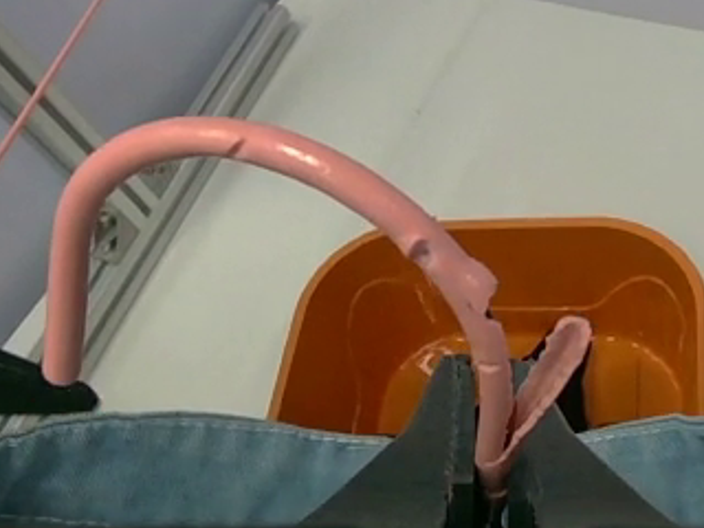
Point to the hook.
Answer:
(229,148)

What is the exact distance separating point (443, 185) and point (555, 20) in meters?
0.240

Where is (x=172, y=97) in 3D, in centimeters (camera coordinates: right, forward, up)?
(-19.8, 101.9, 18.7)

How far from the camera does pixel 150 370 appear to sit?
2.762 feet

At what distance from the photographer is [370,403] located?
709mm

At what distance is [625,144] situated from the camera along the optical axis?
79.6 cm

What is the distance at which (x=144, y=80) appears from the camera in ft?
3.212

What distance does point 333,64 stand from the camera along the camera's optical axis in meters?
0.991

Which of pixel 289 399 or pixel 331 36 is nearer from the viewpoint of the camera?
pixel 289 399

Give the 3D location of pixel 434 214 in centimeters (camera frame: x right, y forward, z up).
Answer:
(8.0, 82.9, 4.8)

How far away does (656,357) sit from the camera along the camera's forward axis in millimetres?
641

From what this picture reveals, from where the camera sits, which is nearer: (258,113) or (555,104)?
(555,104)

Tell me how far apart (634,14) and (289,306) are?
0.466 metres

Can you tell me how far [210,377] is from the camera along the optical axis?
814mm

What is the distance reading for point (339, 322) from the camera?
667mm

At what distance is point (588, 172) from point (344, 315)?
0.290m

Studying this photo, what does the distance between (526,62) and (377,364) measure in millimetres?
383
